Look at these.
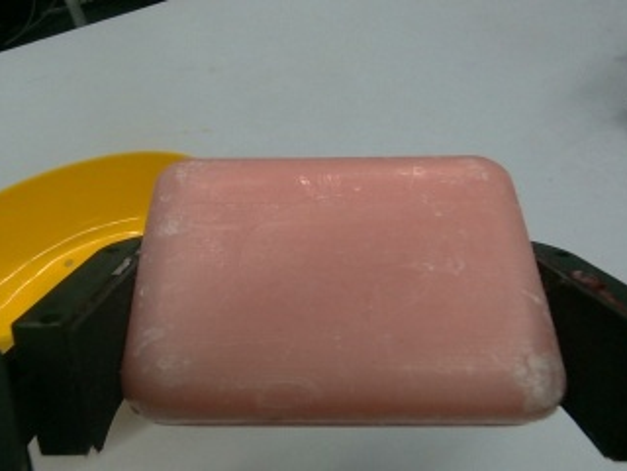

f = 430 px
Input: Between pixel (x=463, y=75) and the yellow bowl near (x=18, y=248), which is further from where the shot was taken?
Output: Pixel (x=463, y=75)
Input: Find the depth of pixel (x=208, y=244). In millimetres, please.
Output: Approximately 78 millimetres
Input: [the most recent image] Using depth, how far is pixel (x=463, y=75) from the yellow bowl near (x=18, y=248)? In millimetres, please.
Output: Approximately 306 millimetres
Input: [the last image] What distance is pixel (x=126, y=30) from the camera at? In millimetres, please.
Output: Approximately 346 millimetres
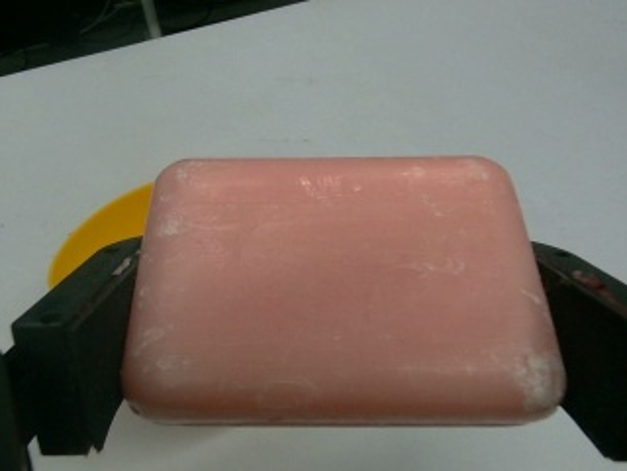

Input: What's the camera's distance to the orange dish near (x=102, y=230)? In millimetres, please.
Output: Approximately 183 millimetres
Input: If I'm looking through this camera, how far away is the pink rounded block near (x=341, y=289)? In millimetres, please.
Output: Approximately 74 millimetres
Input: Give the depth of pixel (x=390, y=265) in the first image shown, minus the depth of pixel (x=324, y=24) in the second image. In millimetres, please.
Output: -314 millimetres
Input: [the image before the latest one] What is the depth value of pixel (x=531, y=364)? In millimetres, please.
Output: Approximately 70 millimetres
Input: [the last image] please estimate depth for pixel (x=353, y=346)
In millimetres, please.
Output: Approximately 69 millimetres
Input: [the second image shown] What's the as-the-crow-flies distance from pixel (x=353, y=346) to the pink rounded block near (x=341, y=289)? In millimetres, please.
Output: Approximately 10 millimetres
